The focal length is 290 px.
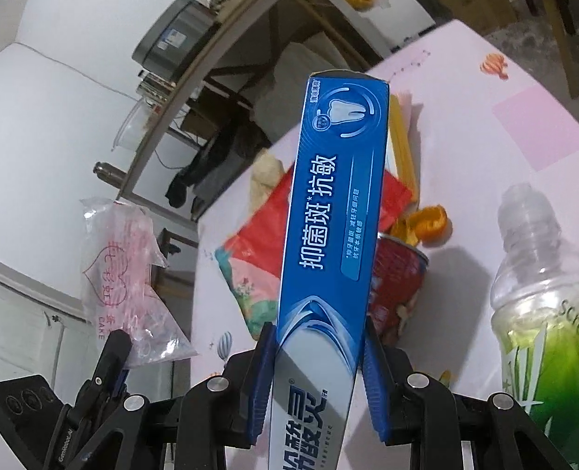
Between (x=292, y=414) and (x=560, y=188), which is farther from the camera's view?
(x=560, y=188)

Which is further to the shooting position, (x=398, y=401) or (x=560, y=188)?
(x=560, y=188)

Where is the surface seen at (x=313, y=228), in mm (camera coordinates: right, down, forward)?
(8, -2, 100)

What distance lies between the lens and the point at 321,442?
0.314 ft

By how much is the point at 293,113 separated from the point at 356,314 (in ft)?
4.490

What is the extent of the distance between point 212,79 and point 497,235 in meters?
1.976

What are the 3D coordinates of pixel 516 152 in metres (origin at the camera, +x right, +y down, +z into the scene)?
(0.185, -0.076, 0.176)

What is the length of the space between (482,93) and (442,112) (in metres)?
0.052

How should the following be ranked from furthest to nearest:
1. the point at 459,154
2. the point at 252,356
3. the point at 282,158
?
the point at 282,158 > the point at 459,154 > the point at 252,356

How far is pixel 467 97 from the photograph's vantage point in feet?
0.768

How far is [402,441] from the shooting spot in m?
0.058

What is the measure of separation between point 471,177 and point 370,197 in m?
0.169

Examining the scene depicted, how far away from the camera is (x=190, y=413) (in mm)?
62

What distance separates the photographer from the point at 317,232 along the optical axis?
0.327ft

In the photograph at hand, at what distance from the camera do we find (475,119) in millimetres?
218

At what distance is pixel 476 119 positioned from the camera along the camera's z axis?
0.713 feet

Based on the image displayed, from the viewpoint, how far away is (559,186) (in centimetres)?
13.8

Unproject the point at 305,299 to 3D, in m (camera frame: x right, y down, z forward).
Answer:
(0.006, 0.023, 0.100)

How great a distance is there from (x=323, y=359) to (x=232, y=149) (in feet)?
4.216

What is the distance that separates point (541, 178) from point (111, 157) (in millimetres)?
2107

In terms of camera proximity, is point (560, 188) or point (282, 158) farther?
point (282, 158)

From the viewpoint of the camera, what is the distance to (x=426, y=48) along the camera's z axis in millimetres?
320

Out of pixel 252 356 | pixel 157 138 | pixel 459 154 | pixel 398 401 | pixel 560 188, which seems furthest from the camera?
pixel 157 138
